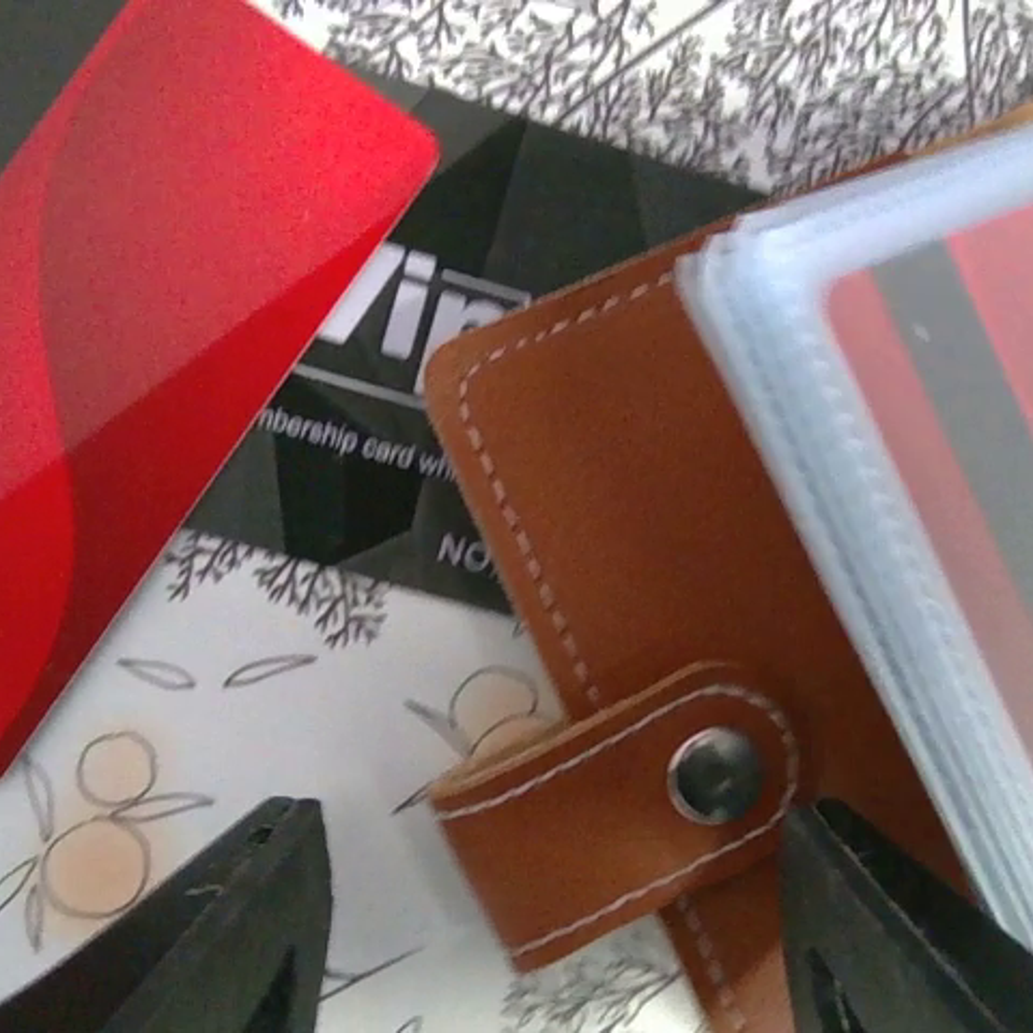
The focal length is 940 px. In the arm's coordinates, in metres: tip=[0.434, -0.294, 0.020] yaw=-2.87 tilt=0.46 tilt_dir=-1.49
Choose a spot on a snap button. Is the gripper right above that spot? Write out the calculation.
Snap button: at (711, 773)
Going straight down, the gripper lands at: (560, 850)
Offset right in the image ≈ 0.014 m
Offset up in the image ≈ 0.009 m
Image right, in the arm's axes = (cos(yaw), sin(yaw)) = (cos(-2.87), sin(-2.87)) = (-0.963, -0.268)
Image up, in the arm's axes = (-sin(yaw), cos(yaw)) = (0.268, -0.963)
Move = offset right * image right + offset up * image up = 0.014 * (-0.963, -0.268) + 0.009 * (0.268, -0.963) = (-0.011, -0.012) m
Target = tip + move = (0.434, -0.294) + (-0.011, -0.012) = (0.423, -0.306) m
Distance to move = sqrt((-0.011)^2 + (-0.012)^2) = 0.016 m
Lined up (within 0.02 m)? 0.016 < 0.02, so yes
